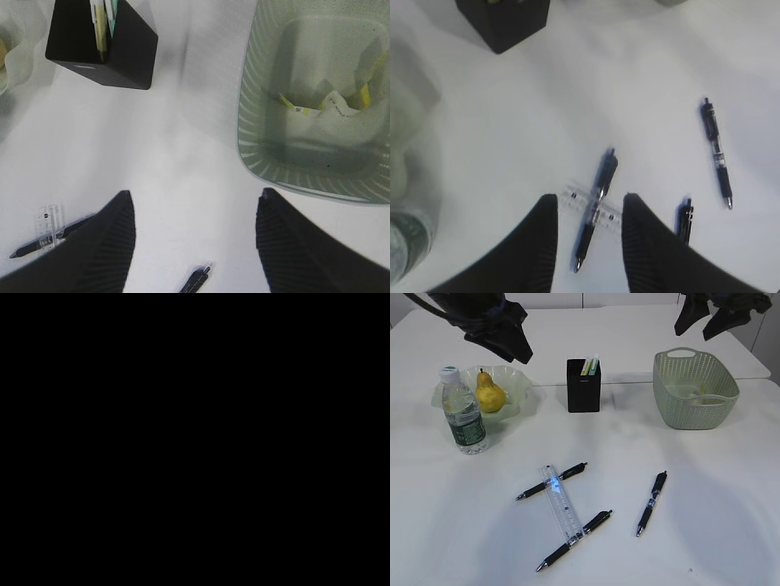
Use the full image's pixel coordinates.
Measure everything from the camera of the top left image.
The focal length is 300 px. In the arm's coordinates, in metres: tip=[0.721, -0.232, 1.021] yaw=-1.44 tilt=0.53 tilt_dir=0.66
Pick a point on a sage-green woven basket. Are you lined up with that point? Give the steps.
Sage-green woven basket: pixel (268, 171)
Spot straight below the gripper: (246, 162)
Error right in the picture ~ 0.025 m
Error up in the picture ~ -0.004 m
Picture right, in the arm's axes = (cos(yaw), sin(yaw)) = (cos(-1.44), sin(-1.44)) = (0.130, -0.991)
Picture up, in the arm's axes = (-sin(yaw), cos(yaw)) = (0.991, 0.130)
Move = error right * picture right + error up * picture up = 0.025 * (0.130, -0.991) + (-0.004) * (0.991, 0.130) = (-0.001, -0.025) m
Goal = tip + move = (0.721, -0.232) + (-0.001, -0.025) = (0.720, -0.257) m
Distance to move = sqrt((-0.001)**2 + (-0.025)**2) = 0.025 m
Lined up (within 0.02 m)? 0.025 >= 0.02, so no
